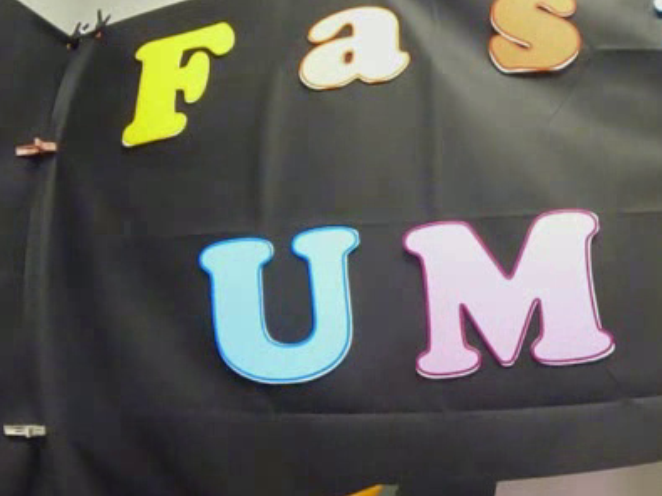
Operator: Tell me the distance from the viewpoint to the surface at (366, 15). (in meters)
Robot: About 1.188 meters
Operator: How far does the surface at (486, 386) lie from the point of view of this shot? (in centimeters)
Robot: About 91.5 centimeters
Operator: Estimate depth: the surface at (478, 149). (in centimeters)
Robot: About 103.2 centimeters
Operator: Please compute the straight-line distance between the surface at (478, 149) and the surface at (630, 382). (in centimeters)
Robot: About 58.9 centimeters
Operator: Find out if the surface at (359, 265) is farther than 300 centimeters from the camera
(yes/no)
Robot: No
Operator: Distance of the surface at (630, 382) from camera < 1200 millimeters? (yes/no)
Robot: Yes
